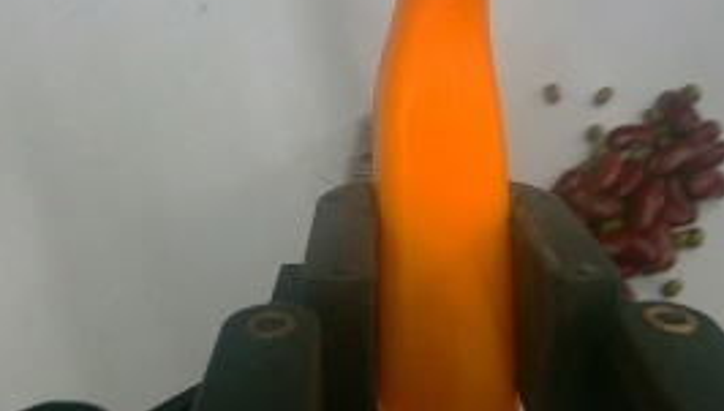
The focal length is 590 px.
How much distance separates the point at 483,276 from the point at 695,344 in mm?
31

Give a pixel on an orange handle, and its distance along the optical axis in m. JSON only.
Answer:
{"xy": [442, 118], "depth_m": 0.084}

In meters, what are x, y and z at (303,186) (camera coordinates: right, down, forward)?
(-0.016, -0.005, 0.168)

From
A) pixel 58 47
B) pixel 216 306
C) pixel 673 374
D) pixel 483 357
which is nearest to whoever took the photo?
pixel 673 374

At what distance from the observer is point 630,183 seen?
159 millimetres

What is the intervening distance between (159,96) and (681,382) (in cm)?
15.8

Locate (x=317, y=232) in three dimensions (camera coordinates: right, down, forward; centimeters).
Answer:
(-0.7, 0.4, 9.0)

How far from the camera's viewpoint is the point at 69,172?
0.17m

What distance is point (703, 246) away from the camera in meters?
0.16

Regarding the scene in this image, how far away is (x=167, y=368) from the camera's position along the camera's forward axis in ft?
0.52

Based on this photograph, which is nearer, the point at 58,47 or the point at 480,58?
the point at 480,58

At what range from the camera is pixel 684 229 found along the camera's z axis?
0.519ft

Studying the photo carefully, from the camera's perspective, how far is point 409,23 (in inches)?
3.44

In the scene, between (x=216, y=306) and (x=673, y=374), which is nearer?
(x=673, y=374)

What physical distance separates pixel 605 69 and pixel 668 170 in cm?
3.5

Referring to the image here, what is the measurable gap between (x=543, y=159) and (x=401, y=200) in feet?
0.29

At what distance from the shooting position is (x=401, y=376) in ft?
0.28

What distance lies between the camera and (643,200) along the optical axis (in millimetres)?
157
